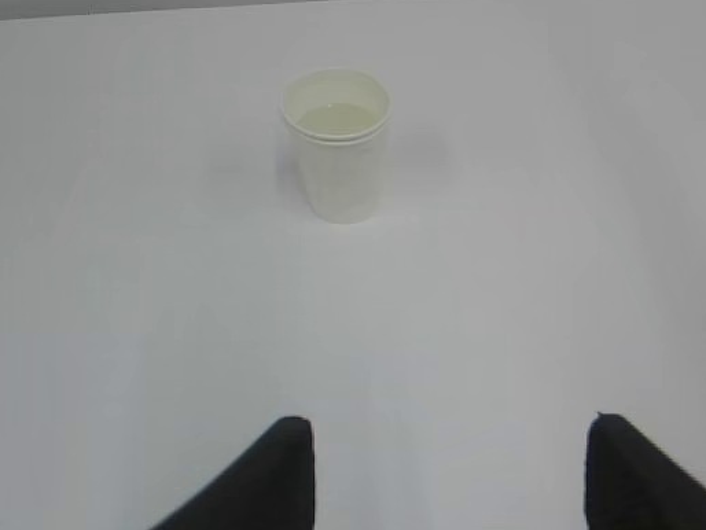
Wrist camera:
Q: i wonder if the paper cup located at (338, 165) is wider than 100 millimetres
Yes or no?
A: No
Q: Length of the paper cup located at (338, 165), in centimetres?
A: 10.1 centimetres
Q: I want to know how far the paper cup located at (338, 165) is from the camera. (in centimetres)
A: 42.9 centimetres
